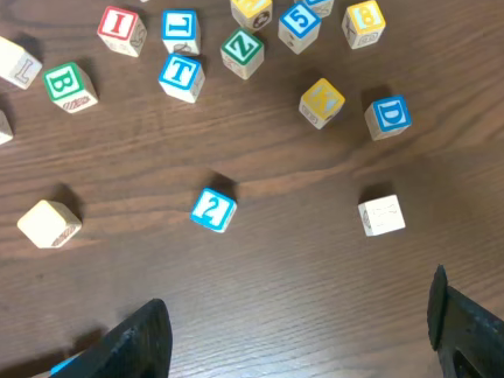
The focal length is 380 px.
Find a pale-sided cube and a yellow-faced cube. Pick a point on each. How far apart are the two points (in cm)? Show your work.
Pale-sided cube: pixel (5, 57), depth ≈ 33.2 cm
Yellow-faced cube: pixel (321, 104), depth ≈ 34.6 cm
Difference in the image plane ≈ 28.3 cm
Depth difference = 34.6 − 33.2 = 1.4 cm
Straight-line distance = √(difference in the image plane² + depth difference²) = √(28.3² + 1.4²) = 28.3 cm
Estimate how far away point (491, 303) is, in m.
0.36
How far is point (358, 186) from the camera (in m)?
0.37
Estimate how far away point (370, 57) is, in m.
0.39
